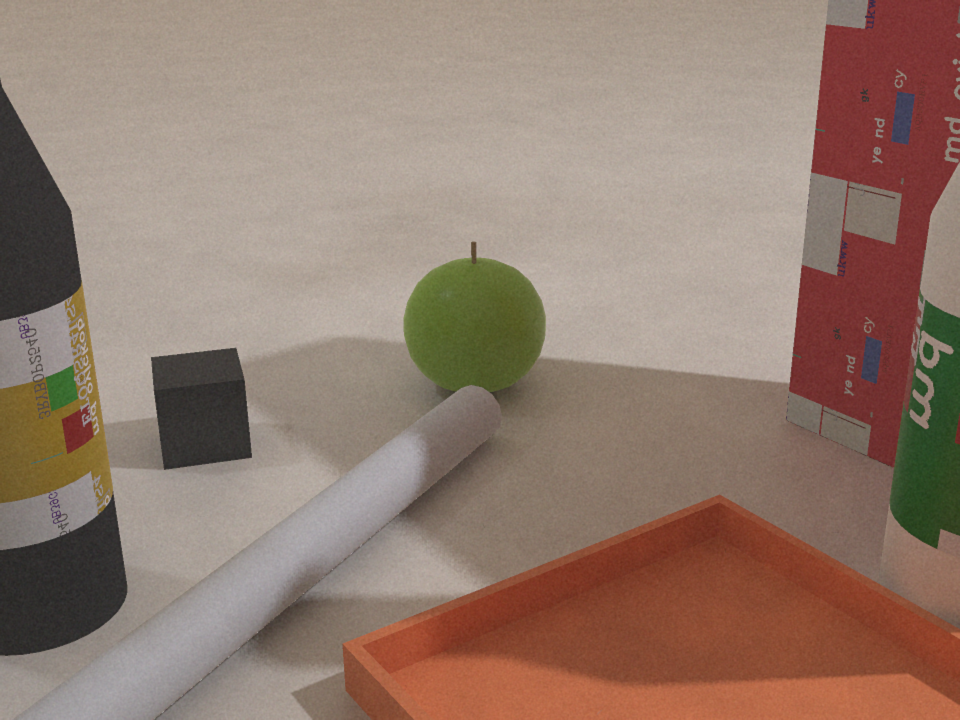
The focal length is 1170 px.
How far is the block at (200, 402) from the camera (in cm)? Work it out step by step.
Physical span ≈ 5.0 cm
Edges: (195, 352), (208, 463)
Span in pixels = sqrt((208 - 195)^2 + (463 - 352)^2) = 112 px
Distance from the camera = focal length * physical span / span in pixels = 1170 * 5.0 / 112 = 52.2 cm
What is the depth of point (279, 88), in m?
1.36
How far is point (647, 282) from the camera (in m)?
0.72
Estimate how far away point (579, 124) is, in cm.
115.8
